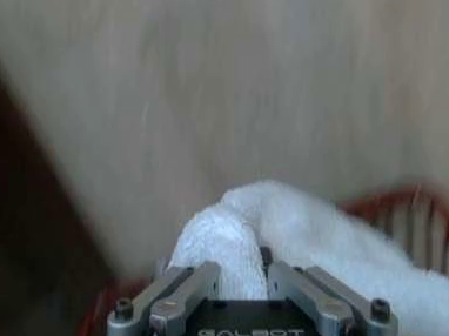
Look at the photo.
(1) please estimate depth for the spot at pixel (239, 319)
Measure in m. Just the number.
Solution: 0.145
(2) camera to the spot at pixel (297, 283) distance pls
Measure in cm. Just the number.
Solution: 15.3
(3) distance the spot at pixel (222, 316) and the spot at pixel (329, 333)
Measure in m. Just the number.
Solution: 0.039
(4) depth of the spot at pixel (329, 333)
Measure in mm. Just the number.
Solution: 130
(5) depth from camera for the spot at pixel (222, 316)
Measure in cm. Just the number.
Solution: 14.7
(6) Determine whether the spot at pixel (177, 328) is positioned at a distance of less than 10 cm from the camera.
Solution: no
